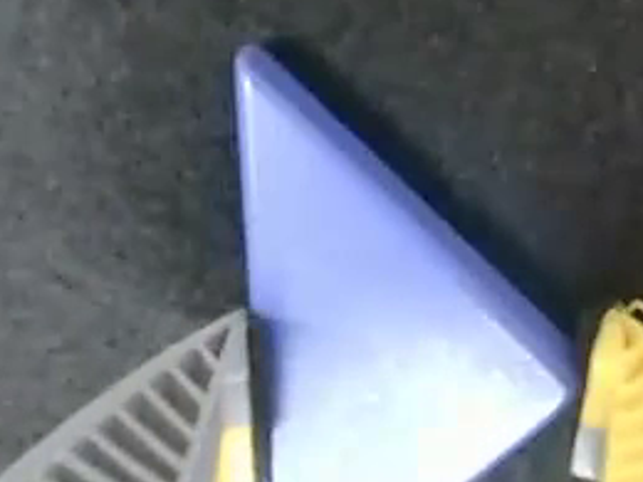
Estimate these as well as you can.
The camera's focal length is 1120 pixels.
[request] Please report the distance between the lens and the violet triangle at <367, 315>. Measure in inches.
[reply] 4.3 inches
[request] how far away is the surface at <520, 263> from the violet triangle at <367, 315>
Measure in inches.
[reply] 0.6 inches
[request] Estimate the real-world distance between the surface at <310, 179> and the surface at <347, 206>. Measure in inches.
[reply] 0.2 inches
